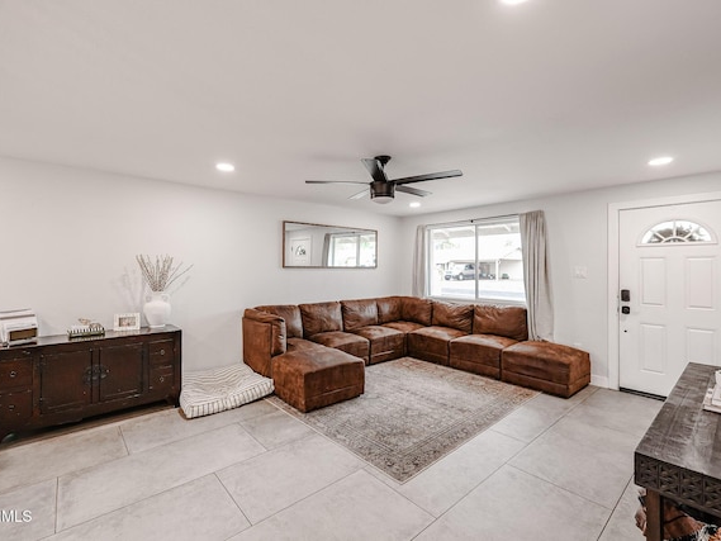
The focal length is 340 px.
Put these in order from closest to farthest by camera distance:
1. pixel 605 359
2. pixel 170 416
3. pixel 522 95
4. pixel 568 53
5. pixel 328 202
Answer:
1. pixel 568 53
2. pixel 522 95
3. pixel 170 416
4. pixel 605 359
5. pixel 328 202

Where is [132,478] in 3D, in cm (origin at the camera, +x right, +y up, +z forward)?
(-152, -138, 218)

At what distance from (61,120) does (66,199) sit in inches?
52.6

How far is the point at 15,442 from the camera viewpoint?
8.45 ft

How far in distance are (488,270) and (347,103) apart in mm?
4289

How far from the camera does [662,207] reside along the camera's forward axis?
3861 millimetres

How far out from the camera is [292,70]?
1.70m

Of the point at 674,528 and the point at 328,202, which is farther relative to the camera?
the point at 328,202

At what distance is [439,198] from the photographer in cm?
480

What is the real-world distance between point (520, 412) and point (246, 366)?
122 inches

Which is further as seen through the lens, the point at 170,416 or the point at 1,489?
the point at 170,416

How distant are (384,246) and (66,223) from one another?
463 cm

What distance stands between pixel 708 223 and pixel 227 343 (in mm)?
5494

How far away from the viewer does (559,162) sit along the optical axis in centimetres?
324

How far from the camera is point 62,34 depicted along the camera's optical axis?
140 centimetres

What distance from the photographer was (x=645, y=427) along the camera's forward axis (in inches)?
122

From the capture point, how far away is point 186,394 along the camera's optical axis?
3289 millimetres

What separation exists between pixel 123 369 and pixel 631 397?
5.27m

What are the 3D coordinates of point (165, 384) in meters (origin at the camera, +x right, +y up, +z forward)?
(-1.94, -1.13, 3.25)

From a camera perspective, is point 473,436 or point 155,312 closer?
point 473,436

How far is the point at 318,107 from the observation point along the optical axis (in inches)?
82.1

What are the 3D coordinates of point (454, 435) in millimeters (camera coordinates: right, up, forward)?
(783, -1392, 2894)

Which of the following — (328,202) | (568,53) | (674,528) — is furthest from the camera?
(328,202)
